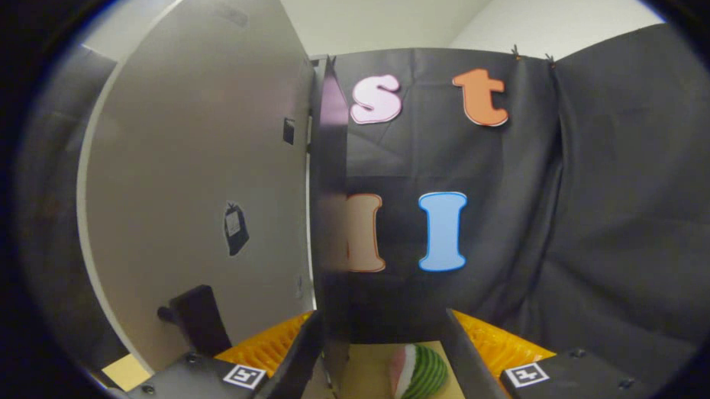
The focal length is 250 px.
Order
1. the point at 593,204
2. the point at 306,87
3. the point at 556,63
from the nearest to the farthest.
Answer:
1. the point at 306,87
2. the point at 593,204
3. the point at 556,63

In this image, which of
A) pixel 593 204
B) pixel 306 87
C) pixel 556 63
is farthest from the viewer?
pixel 556 63

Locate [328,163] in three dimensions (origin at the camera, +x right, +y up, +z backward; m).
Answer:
(-0.052, 0.080, -0.480)

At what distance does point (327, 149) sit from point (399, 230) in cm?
44.0

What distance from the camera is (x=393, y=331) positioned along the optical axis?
0.808 m

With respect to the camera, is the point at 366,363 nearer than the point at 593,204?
No

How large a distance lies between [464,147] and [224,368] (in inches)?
32.51

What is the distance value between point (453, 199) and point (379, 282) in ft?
1.329

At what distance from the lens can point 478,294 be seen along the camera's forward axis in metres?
0.727

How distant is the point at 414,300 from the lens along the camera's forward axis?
786 millimetres

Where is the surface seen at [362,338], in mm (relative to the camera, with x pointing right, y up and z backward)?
(9, -618, -837)

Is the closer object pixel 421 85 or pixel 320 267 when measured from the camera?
pixel 320 267

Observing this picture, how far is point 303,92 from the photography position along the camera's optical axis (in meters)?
0.374

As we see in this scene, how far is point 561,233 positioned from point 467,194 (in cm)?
36.7

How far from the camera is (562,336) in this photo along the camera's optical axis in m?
0.480

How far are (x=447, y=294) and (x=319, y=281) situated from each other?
0.555 meters

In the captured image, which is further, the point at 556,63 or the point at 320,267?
the point at 556,63

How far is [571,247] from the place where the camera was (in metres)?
0.551

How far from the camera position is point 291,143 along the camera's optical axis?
0.351 metres

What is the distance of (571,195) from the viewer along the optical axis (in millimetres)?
581

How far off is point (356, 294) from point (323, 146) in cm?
63.7

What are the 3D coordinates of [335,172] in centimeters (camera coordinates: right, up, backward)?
(-4.5, 6.9, -56.0)

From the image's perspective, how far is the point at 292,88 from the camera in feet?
1.095
